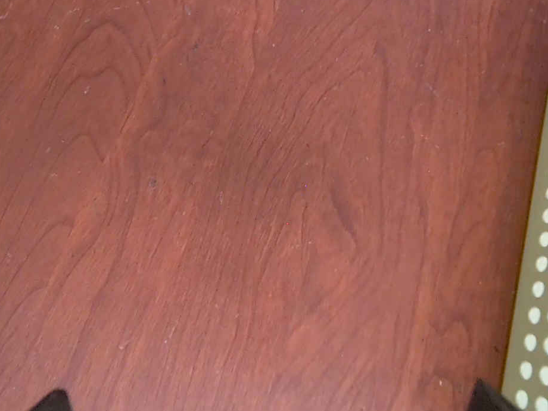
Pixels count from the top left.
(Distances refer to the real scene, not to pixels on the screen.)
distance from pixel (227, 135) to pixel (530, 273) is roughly 208 mm
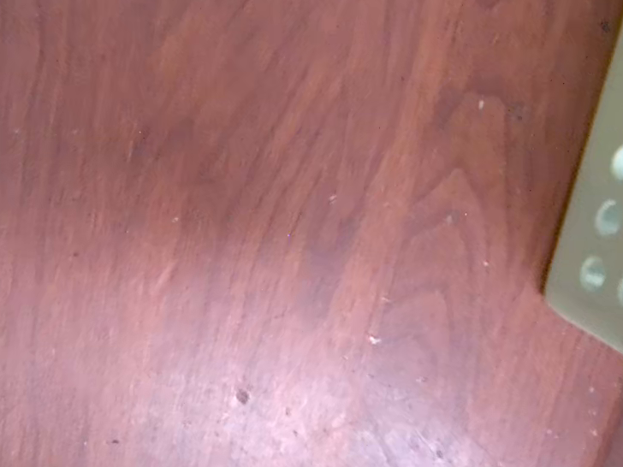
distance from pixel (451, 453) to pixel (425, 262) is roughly 62 mm
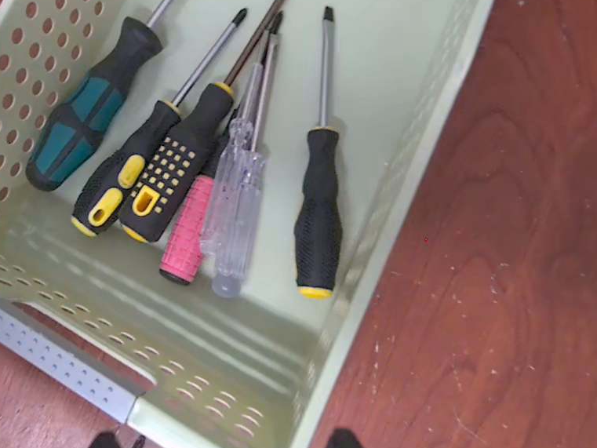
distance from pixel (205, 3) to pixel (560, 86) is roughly 209 mm
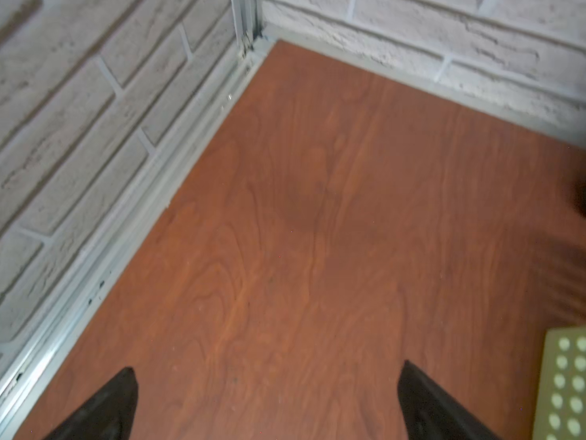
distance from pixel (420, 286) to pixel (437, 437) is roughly 228 mm
